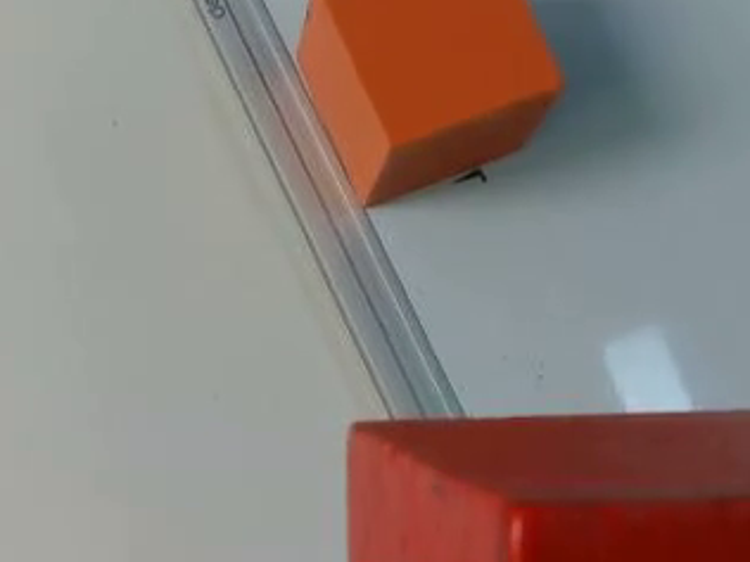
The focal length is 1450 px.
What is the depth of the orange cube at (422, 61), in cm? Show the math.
Actual span ≈ 6.5 cm
Edge pixels: (319, 109), (530, 12)
Span in the image = √((530 - 319)² + (109 - 12)²) = 232 px
Distance from the camera = focal length · actual span / span in the image = 1450 · 6.5 / 232 = 40.6 cm
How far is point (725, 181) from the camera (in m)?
0.423
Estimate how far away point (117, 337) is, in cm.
40.4
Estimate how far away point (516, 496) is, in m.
0.107
